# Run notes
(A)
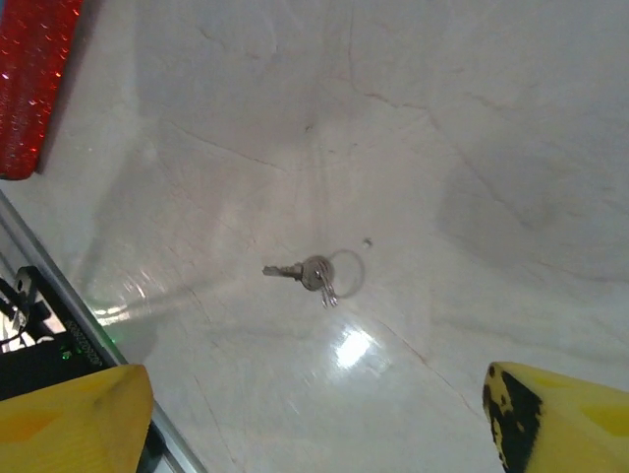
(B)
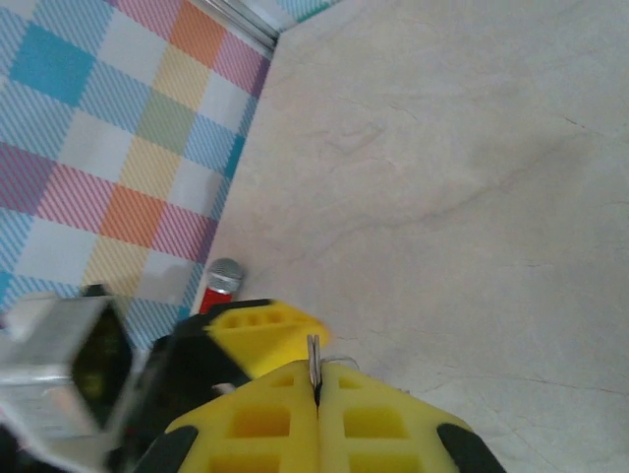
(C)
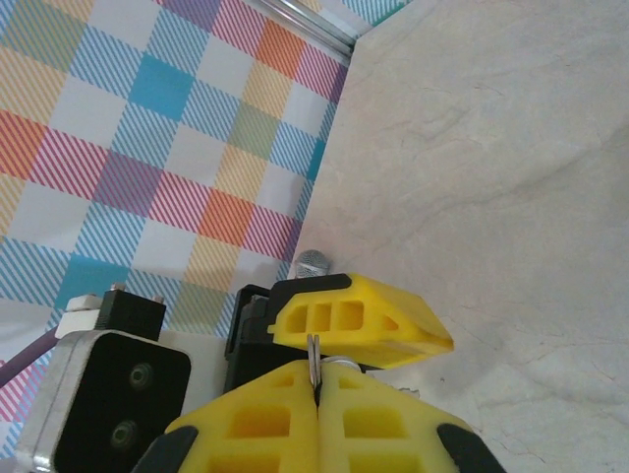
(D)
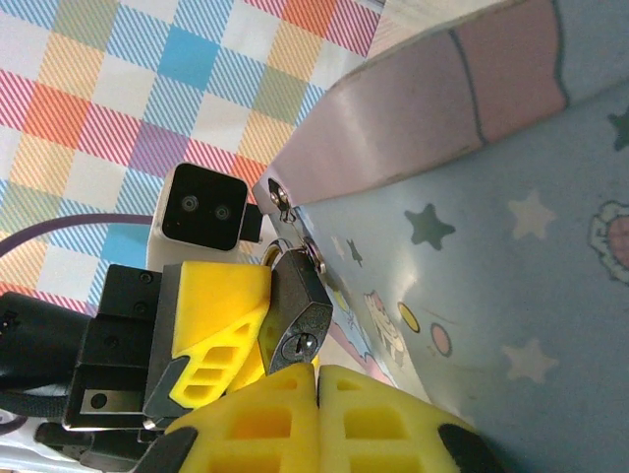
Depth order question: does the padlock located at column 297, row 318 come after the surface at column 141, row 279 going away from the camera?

No

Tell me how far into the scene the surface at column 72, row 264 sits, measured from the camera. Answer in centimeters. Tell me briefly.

69.0 centimeters.

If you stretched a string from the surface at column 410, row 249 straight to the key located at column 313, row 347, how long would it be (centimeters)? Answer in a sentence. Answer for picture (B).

It comes to 29.1 centimeters.

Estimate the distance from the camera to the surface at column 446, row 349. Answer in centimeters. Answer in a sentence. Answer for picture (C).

It's roughly 11.9 centimeters from the lens.

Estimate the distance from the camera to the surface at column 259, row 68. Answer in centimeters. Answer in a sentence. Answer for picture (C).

The depth is 73.3 centimeters.

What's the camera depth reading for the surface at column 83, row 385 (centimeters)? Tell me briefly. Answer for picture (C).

11.5 centimeters, roughly.

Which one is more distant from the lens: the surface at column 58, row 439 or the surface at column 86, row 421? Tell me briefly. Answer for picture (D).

Farther: the surface at column 58, row 439

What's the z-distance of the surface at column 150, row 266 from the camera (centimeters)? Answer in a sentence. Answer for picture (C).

The surface at column 150, row 266 sits about 65.3 centimeters away.

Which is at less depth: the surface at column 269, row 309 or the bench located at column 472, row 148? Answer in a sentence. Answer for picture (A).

It looks like the bench located at column 472, row 148 is nearer.

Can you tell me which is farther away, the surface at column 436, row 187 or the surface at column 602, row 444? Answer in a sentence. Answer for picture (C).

I'd go with the surface at column 436, row 187.

